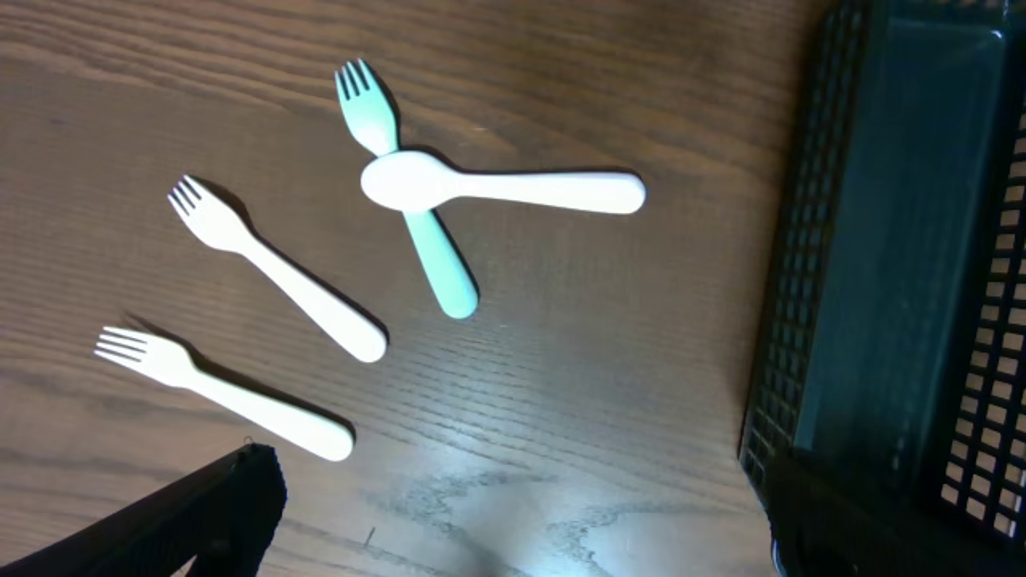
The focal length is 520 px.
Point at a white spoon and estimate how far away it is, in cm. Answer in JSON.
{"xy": [411, 183], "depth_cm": 29.4}
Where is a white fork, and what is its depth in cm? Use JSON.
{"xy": [209, 215], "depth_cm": 30.5}
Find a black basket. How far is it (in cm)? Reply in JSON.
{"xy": [888, 371], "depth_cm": 28.6}
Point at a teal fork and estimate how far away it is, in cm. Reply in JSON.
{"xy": [369, 112], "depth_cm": 29.1}
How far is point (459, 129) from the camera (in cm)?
29.7
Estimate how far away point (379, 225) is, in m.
0.30
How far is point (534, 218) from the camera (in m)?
0.30
